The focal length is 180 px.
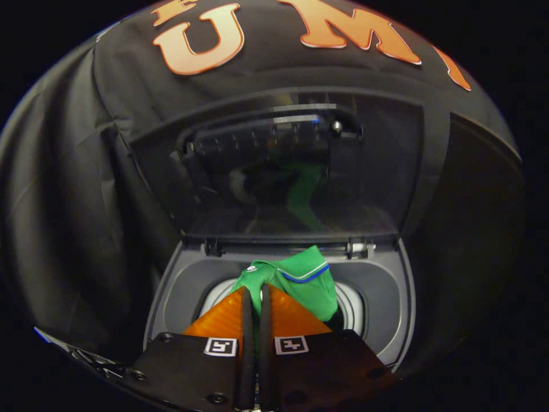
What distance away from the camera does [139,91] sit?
0.401 metres

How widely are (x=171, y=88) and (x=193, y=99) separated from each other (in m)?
0.111

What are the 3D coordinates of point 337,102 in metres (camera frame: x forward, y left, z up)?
(0.151, -0.067, 0.121)

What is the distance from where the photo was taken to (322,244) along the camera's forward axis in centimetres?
26.2

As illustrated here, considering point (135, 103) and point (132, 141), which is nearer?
point (132, 141)

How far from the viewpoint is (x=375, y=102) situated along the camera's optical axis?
5.64 inches

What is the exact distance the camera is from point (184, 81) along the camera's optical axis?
400 mm

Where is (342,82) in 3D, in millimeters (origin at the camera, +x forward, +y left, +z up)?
(352, -193, 376)

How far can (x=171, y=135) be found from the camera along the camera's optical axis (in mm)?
190

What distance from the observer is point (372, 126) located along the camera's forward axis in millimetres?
164

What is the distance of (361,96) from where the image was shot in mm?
143

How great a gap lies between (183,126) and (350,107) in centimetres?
19.1

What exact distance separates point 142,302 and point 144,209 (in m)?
0.478

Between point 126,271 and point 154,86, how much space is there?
0.821 meters

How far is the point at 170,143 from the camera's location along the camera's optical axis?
19.8cm

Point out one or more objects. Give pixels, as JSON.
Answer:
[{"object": "soft green shirt", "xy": [299, 280]}, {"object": "washing machine", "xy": [389, 297]}]

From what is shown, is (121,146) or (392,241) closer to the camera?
(392,241)

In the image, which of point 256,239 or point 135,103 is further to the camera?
point 135,103
